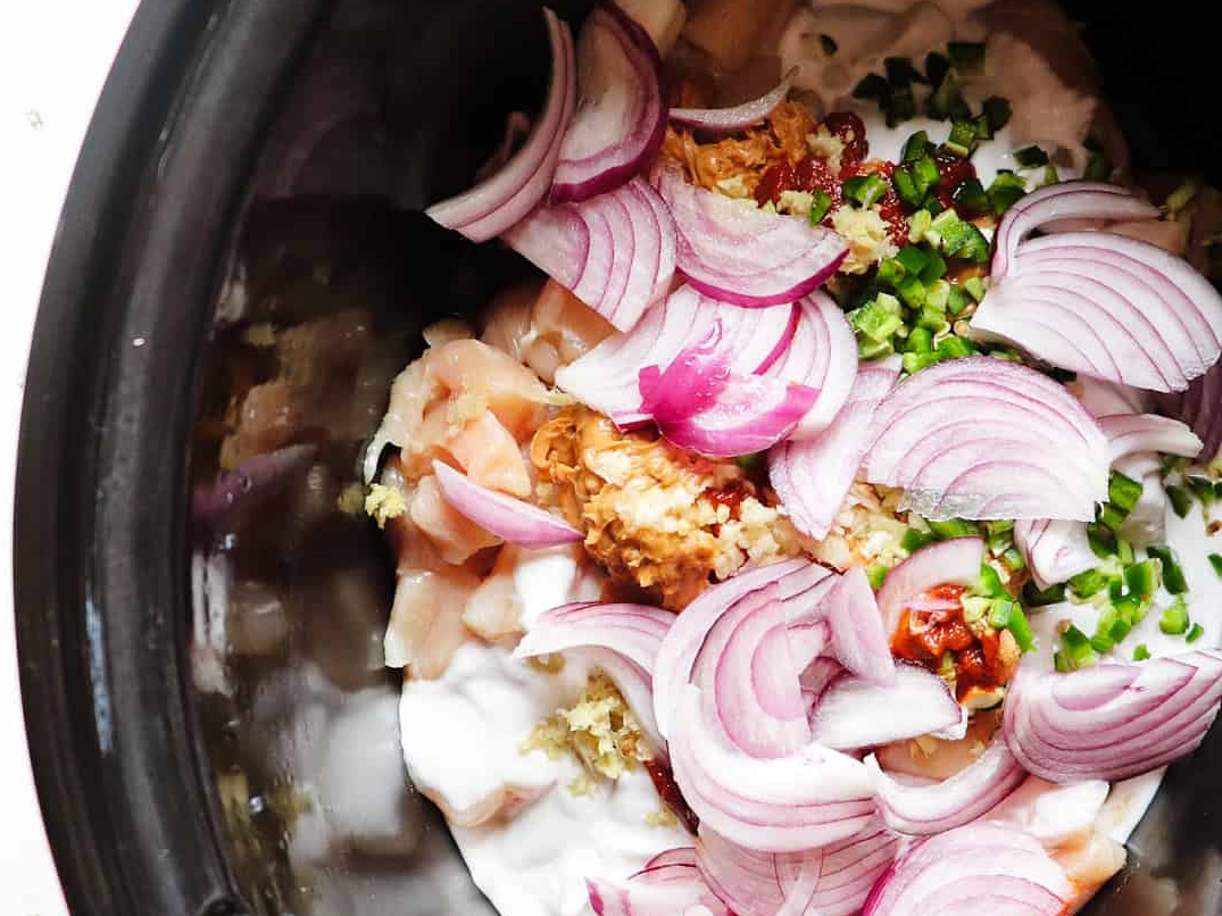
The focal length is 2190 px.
- Estimate the minced garlic near (592,733)'s real width, not how big it looks in the image.
- 2.3 centimeters
- Depth to the minced garlic near (592,733), please.
a) 79.9 centimeters
b) 44.8 centimeters
- b
